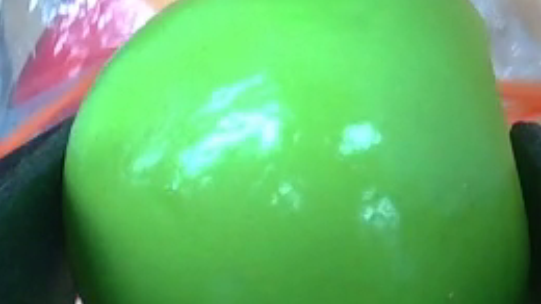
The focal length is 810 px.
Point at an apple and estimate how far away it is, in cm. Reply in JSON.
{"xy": [294, 188], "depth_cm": 10.0}
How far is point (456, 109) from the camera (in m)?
0.108
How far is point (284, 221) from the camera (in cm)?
9.9
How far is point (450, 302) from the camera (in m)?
0.103
